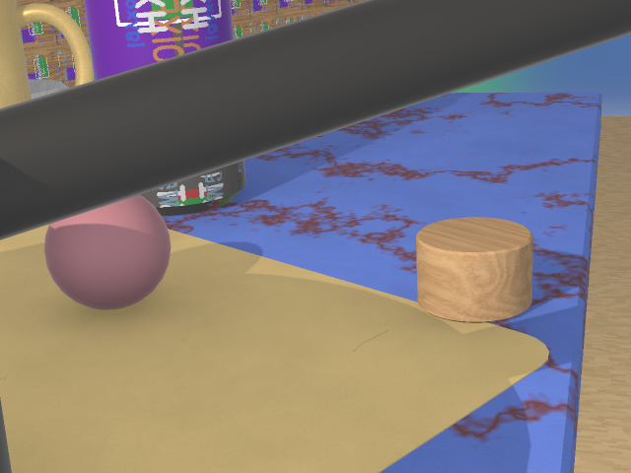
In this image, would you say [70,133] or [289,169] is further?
[289,169]

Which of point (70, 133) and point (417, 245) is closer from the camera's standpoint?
point (70, 133)

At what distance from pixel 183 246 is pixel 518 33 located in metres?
0.235

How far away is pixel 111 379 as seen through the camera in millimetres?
275

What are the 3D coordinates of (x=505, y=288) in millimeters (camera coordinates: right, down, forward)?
(60, 16, 295)

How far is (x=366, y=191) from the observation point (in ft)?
1.489

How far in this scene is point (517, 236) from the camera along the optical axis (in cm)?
30.4

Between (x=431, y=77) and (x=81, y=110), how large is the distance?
6.4 cm

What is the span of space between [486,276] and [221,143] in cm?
14.8

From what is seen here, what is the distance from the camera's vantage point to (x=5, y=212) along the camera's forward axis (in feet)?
0.518

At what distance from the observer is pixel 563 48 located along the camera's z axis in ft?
0.607

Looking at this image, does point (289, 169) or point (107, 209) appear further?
point (289, 169)

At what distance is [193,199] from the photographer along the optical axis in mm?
426

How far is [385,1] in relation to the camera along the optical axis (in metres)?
0.175

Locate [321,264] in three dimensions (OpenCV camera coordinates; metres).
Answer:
(0.002, 0.011, 0.360)

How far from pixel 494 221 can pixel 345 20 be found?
0.530ft

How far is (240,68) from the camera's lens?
16.5cm
